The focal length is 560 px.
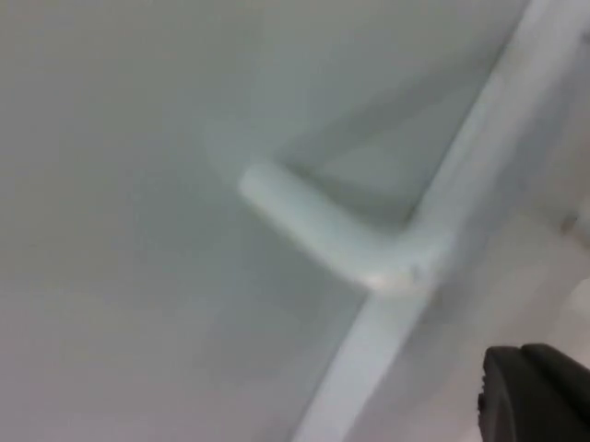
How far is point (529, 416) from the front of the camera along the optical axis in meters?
0.089

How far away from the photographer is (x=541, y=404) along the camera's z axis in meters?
0.092

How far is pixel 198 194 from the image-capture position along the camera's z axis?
0.131 m

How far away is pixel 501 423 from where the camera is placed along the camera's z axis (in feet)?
0.348
